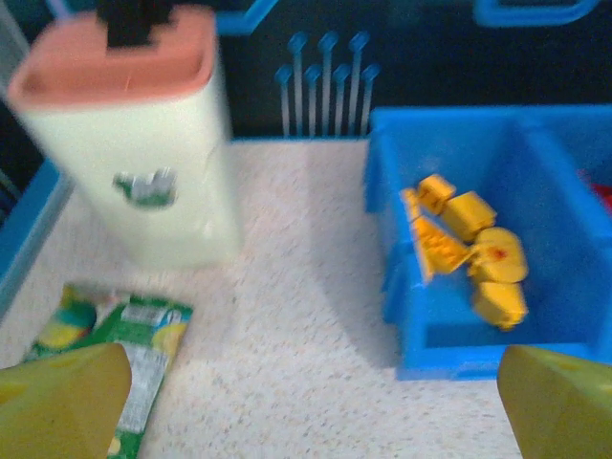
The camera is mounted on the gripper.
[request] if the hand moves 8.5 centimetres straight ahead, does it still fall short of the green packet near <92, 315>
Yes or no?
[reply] yes
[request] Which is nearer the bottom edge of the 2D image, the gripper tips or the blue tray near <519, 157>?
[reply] The gripper tips are nearer the bottom of the 2D image than the blue tray near <519, 157>.
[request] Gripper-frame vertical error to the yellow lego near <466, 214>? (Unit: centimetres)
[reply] Move the gripper 8.9 centimetres down.
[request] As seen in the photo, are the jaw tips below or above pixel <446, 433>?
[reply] In the photo, the jaw tips are above pixel <446, 433>.
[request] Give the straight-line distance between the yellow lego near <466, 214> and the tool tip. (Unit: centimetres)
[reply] The gap is 33.8 centimetres.
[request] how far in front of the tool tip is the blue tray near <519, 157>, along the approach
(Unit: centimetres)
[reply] 27.8 centimetres forward.
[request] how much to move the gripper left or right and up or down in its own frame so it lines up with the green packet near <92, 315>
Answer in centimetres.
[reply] Go 19.5 centimetres left and 14.5 centimetres down.
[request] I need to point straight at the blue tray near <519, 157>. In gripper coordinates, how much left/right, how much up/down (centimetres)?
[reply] The gripper should go 19.5 centimetres right and 2.5 centimetres down.
